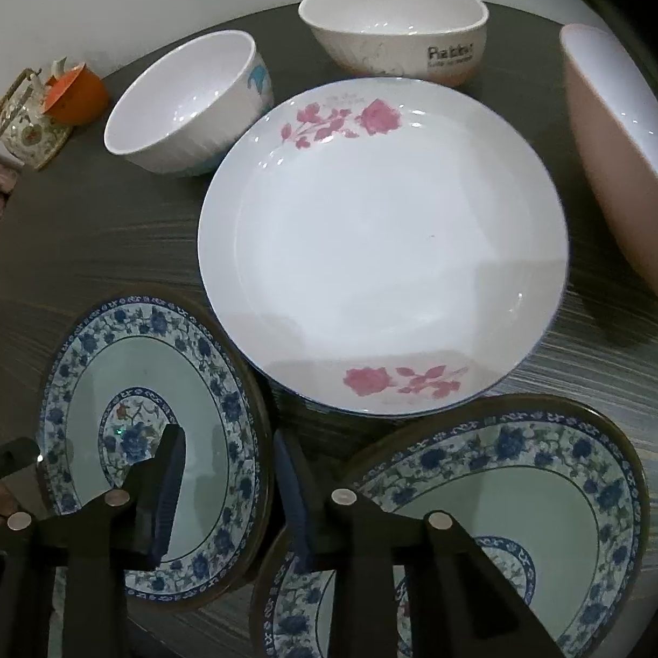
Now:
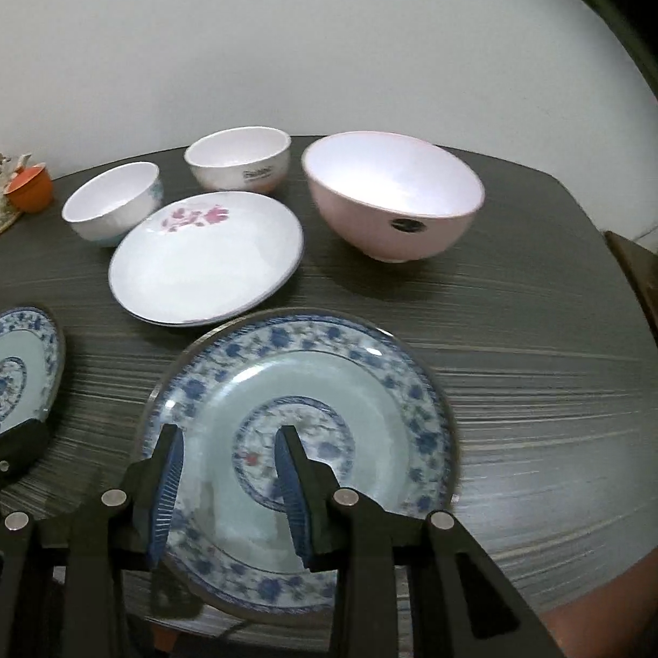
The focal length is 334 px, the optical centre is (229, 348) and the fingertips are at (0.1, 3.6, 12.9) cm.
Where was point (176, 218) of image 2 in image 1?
[305, 122]
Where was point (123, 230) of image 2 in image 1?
[212, 152]
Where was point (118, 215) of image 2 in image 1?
[196, 131]
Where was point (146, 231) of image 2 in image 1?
[254, 151]
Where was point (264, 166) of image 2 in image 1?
[459, 43]
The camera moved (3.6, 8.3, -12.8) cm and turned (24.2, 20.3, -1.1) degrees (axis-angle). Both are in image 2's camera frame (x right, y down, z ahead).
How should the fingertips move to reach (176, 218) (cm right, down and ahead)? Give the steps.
Same point in image 1: (305, 122)
Lens distortion: too large to triangulate
Depth by eye ≈ 32.0 cm
Right of the camera ≈ -5.4 cm
Down from the camera ≈ -13.3 cm
Offset = (right, down, depth) − fingertips = (-5.4, -13.3, 32.0) − (0.1, 3.6, 12.9) = (-5.5, -16.9, 19.1) cm
If I closed now, would that point be between the fingertips? no
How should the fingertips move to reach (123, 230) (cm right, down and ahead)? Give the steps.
Same point in image 1: (212, 152)
Lens distortion: large, but it has little effect on this depth
Corrected for the turn = (212, 152) rotated by (-24.2, -20.3, 1.1) degrees = (98, 304)
Parallax in y = 304 − 230 = 74 px
Pixels from centre = 304 − 348 = -44 px
Depth = (focal length × move down − pixels from centre × move ahead) ÷ parallax = (334 × 8.3 − (-44) × (-12.8)) ÷ 74 = (2772.2 − 563.2) ÷ 74 = 2209 ÷ 74 = 29.9 cm
Right of the camera ≈ -10.3 cm
Down from the camera ≈ -11.5 cm
Offset = (right, down, depth) − fingertips = (-10.3, -11.5, 29.9) − (0.1, 3.6, 12.9) = (-10.4, -15.1, 17.0) cm
If I closed now, would that point be between the fingertips? no
